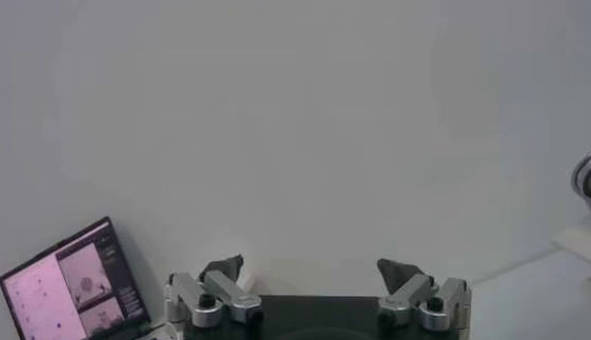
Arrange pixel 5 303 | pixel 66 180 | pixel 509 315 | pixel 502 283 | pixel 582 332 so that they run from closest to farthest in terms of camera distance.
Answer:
pixel 582 332 < pixel 509 315 < pixel 502 283 < pixel 66 180 < pixel 5 303

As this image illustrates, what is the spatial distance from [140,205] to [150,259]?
0.417 feet

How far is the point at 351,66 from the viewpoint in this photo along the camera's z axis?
0.648 metres

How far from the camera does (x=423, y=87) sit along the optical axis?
630mm

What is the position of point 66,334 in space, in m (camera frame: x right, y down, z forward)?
(-0.543, 0.389, 0.807)

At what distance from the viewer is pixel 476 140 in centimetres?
62.6

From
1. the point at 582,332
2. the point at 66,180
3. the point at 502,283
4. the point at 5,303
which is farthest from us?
the point at 5,303

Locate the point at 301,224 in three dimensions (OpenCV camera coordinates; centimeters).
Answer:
(1.2, 11.3, 71.3)

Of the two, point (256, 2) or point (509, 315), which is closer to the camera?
point (509, 315)

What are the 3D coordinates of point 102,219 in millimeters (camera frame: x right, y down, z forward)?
(-427, 110, 762)

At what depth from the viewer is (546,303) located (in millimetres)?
522

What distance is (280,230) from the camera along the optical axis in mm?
723

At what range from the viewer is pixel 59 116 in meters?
0.781

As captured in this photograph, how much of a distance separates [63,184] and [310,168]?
0.586 metres

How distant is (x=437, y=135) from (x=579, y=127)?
0.234 meters

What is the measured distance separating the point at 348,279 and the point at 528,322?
12.39 inches

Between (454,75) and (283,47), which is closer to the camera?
(454,75)

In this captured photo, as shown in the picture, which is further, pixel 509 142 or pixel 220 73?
pixel 220 73

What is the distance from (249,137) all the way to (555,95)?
55.7cm

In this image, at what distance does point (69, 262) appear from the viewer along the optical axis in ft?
2.593

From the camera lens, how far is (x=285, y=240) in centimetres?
72.4

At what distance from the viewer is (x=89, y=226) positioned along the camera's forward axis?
770 millimetres

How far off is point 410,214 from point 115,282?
2.150ft
